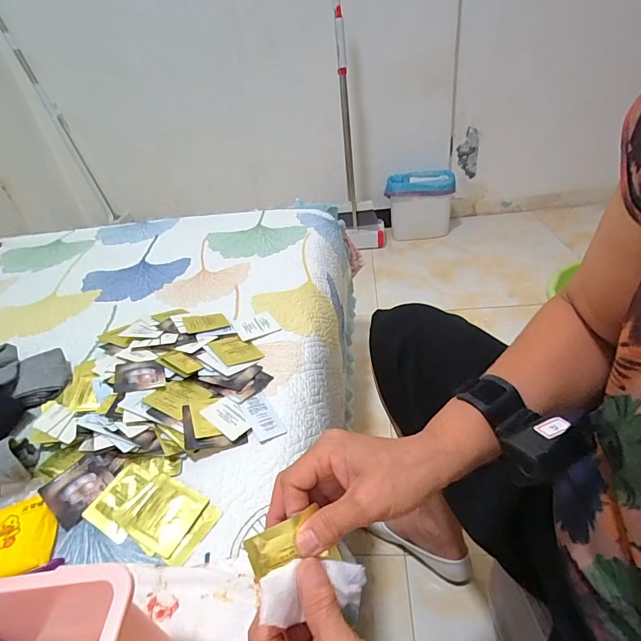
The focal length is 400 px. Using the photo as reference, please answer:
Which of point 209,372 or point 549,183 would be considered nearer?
point 209,372

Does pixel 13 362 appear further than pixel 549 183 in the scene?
No

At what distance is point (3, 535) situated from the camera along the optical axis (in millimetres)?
382

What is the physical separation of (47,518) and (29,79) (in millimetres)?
1941

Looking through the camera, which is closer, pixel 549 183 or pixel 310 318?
pixel 310 318

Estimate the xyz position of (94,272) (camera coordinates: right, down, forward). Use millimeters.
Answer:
(-484, -103, 849)

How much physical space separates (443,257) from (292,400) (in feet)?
4.465

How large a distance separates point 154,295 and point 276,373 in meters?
0.345

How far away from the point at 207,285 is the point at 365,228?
1137 mm

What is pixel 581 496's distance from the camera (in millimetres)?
329

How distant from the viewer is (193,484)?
1.358 ft

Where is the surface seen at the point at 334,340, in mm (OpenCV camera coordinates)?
(26, 35, 702)

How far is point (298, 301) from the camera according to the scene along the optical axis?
67.2 cm

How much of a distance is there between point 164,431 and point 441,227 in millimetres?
1613

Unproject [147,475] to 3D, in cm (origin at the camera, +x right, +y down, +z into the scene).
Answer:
(-18.5, 16.6, 42.4)

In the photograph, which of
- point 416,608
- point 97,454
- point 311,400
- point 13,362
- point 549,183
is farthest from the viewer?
point 549,183

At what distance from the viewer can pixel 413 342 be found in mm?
660

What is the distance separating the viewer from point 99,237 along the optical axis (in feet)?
3.208

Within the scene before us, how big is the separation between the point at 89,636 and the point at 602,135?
2.289 m

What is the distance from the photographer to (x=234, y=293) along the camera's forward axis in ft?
2.327

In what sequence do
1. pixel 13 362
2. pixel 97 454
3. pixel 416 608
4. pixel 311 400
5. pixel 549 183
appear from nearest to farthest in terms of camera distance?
pixel 97 454 → pixel 311 400 → pixel 13 362 → pixel 416 608 → pixel 549 183

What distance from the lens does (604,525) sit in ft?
0.973

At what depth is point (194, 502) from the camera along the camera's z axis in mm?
396
